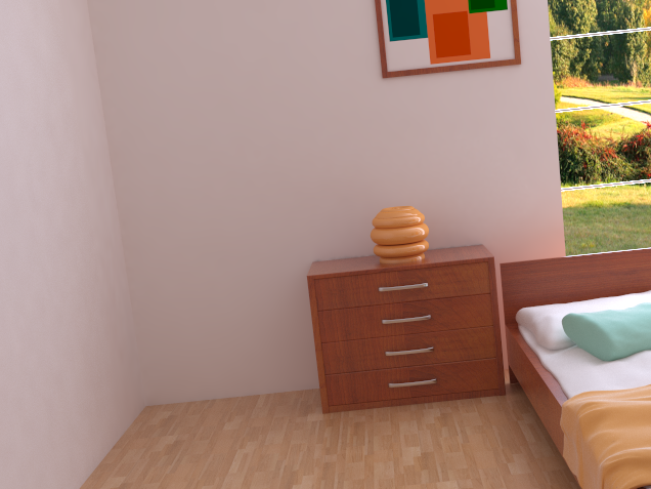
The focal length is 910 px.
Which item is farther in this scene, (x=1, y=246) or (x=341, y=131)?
(x=341, y=131)

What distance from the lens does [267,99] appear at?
425 centimetres

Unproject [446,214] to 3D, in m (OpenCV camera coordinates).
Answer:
(0.57, -0.14, 4.28)

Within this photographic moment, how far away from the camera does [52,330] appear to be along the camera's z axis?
337 cm

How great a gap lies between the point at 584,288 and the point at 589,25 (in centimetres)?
279

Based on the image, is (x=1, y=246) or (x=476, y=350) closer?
(x=1, y=246)

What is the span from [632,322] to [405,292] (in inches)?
40.1

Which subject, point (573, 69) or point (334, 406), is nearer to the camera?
point (334, 406)

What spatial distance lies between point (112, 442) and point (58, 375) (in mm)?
634

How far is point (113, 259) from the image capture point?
13.8ft

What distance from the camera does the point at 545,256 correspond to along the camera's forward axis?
4.28 m

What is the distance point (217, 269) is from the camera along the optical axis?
4.36 metres

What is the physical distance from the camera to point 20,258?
10.3ft

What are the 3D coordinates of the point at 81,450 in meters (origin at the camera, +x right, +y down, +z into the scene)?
(-0.93, 0.79, 3.52)

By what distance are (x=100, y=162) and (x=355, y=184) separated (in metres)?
1.16

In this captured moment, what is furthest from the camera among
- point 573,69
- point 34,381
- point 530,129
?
point 573,69

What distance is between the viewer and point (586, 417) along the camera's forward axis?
259 centimetres

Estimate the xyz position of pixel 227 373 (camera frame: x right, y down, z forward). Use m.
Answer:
(-0.47, 0.63, 4.42)

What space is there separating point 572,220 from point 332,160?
2681mm

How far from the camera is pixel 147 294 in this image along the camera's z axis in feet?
14.4

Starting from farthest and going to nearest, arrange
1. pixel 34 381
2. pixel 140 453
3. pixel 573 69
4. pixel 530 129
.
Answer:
pixel 573 69
pixel 530 129
pixel 140 453
pixel 34 381

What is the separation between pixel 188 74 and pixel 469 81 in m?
1.29

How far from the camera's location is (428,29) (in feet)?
13.7
